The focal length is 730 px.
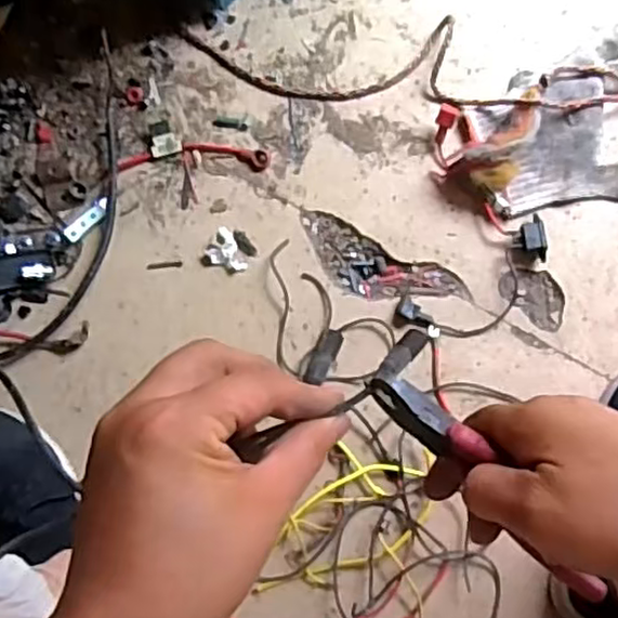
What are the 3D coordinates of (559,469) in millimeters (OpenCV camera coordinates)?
(89, 57, 248)

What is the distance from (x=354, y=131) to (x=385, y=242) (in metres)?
0.111

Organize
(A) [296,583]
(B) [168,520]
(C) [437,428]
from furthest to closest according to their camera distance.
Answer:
1. (A) [296,583]
2. (C) [437,428]
3. (B) [168,520]

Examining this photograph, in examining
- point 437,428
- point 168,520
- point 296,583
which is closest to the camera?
point 168,520

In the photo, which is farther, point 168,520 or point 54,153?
point 54,153

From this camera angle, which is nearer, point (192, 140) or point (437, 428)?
point (437, 428)

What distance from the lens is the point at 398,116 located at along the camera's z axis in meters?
0.715

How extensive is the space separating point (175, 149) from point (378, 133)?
192 millimetres

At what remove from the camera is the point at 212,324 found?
696 millimetres

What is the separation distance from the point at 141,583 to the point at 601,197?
0.602 metres

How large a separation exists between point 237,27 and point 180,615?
61.1 centimetres

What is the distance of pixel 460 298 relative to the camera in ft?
2.274

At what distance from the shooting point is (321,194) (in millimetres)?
707

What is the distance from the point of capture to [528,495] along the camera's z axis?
0.251m

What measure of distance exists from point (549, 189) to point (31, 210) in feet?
1.590

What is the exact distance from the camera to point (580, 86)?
0.690 metres

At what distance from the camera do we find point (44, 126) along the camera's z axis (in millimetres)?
721

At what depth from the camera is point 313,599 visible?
2.167ft

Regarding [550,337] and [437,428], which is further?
[550,337]

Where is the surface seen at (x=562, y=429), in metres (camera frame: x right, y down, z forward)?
(0.094, 0.044, 0.259)

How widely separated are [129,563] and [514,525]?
0.133 meters

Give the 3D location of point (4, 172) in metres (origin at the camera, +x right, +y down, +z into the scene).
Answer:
(-0.277, -0.123, 0.717)

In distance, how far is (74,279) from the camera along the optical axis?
0.703 metres
